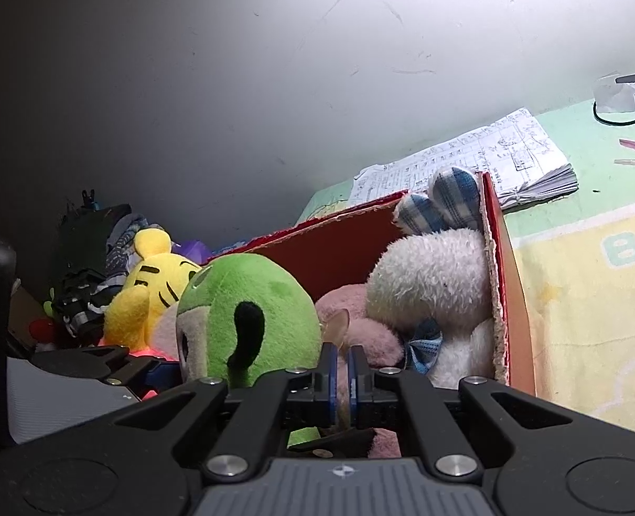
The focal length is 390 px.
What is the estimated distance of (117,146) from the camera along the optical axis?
0.783 meters

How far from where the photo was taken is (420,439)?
0.063 metres

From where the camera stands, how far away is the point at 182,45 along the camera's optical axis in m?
0.589

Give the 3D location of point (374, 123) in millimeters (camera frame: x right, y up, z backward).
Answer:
(89, 215, -594)

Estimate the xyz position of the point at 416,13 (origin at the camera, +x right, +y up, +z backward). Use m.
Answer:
(0.133, 0.345, -0.461)

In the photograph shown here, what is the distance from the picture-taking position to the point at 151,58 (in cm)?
62.0

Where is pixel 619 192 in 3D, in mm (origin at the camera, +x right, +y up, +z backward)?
(295, 65, -296)

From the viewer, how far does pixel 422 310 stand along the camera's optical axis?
0.579ft

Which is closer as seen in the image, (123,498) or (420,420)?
(123,498)

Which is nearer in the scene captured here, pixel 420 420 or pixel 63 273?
pixel 420 420

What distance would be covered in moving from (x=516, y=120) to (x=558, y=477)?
21.50 inches

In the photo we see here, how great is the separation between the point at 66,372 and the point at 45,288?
1687 mm

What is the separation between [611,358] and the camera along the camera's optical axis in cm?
19.8

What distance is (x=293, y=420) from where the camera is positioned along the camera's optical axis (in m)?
0.090

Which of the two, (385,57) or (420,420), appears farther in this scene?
(385,57)

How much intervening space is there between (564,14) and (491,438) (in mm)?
576

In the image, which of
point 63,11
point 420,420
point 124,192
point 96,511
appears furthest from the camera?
point 124,192

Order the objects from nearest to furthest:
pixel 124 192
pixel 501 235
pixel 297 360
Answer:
pixel 297 360 < pixel 501 235 < pixel 124 192

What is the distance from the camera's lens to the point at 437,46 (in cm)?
48.3

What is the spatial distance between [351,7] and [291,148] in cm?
26.9

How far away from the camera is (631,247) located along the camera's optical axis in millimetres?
247

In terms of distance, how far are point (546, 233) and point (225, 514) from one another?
1.182 ft

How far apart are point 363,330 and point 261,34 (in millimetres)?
538
